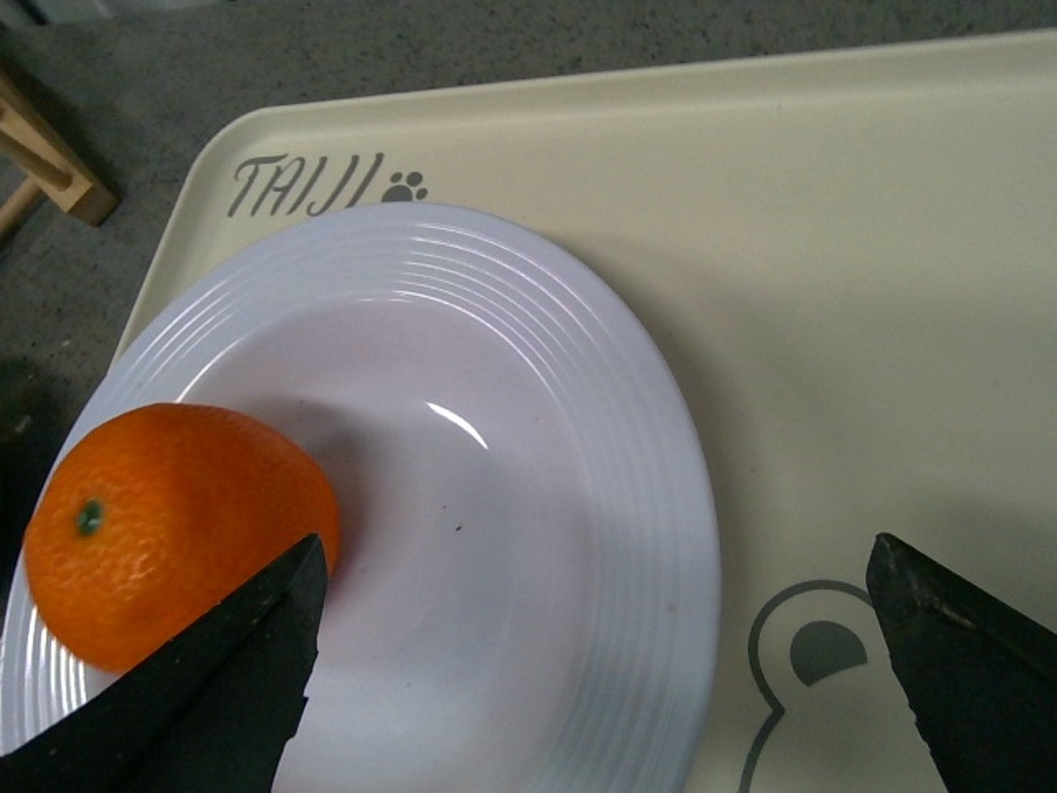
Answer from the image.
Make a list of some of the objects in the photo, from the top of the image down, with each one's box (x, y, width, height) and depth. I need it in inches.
beige tray: [121, 33, 936, 760]; 6.7 in
wooden rack: [0, 71, 117, 164]; 12.0 in
white plate: [0, 205, 720, 588]; 6.6 in

